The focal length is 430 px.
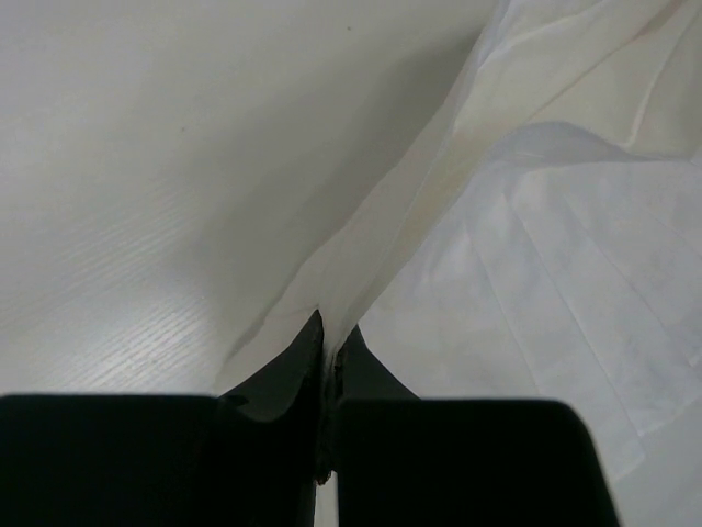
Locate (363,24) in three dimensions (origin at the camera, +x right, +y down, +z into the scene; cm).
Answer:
(0.8, -15.8, 27.8)

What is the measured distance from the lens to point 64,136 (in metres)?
0.238

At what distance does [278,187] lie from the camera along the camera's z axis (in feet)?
0.887

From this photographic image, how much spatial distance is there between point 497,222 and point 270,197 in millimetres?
151

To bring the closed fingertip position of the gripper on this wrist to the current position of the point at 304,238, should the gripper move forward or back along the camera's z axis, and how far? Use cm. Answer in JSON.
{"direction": "forward", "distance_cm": 12.7}

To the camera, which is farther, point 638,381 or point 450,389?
point 638,381

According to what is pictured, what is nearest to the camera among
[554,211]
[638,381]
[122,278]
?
[122,278]

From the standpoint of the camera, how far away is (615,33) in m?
0.314

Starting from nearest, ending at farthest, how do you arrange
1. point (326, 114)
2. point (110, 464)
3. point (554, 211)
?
point (110, 464), point (326, 114), point (554, 211)

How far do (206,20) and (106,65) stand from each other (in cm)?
6.3

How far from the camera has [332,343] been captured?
0.361ft

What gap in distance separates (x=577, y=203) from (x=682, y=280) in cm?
11.9

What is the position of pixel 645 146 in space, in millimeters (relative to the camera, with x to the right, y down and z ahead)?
(228, -94, 330)

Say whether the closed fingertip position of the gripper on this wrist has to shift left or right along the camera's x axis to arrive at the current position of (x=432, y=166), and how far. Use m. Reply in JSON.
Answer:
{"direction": "right", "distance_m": 0.058}

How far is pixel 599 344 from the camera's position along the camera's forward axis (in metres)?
0.326

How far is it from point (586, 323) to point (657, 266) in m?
0.081

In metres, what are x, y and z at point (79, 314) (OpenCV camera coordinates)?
(-0.157, 0.027, 0.246)

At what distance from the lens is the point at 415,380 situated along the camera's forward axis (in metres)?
0.287

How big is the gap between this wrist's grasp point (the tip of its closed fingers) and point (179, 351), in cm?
15.3

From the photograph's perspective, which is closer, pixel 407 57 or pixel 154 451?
pixel 154 451

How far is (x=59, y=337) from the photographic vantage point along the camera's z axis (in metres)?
0.244

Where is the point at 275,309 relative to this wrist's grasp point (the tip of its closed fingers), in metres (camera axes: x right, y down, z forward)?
(-0.042, 0.010, 0.125)

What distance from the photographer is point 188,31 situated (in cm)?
25.1

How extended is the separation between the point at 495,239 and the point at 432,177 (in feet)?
0.202

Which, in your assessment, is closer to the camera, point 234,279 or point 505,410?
point 505,410

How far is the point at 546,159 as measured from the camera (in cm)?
30.5

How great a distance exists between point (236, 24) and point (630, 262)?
33.0cm
